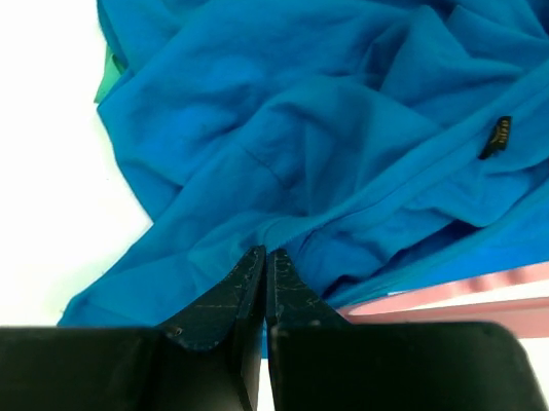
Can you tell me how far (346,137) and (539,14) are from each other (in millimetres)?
138

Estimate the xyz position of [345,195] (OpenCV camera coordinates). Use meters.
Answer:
(0.036, -0.005, 0.200)

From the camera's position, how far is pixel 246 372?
8.9cm

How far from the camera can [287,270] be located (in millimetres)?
115

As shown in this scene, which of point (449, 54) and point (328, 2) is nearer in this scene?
point (449, 54)

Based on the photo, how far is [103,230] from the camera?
0.906 ft

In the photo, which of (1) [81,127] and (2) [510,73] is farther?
(1) [81,127]

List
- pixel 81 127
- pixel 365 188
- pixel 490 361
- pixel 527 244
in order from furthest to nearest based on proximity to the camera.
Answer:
pixel 81 127
pixel 527 244
pixel 365 188
pixel 490 361

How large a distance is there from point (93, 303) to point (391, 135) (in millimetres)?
197

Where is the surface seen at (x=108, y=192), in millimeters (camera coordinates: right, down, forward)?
(-113, -9, 276)

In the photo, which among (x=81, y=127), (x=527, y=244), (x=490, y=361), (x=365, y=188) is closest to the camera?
(x=490, y=361)

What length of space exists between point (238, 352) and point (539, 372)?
27.4 centimetres

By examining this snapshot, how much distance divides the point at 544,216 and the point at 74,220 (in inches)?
11.44

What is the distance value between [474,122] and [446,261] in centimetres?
6.7

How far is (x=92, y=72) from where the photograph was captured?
276mm

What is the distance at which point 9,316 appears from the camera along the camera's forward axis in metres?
0.280

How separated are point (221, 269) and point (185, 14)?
0.145 meters

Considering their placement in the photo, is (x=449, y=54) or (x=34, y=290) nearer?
(x=449, y=54)

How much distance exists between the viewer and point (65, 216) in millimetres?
278

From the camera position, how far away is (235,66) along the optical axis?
227mm

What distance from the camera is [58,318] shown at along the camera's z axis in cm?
27.8

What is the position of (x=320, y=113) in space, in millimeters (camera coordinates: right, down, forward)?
(24, -48, 212)

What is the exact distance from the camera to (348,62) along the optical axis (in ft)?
0.734
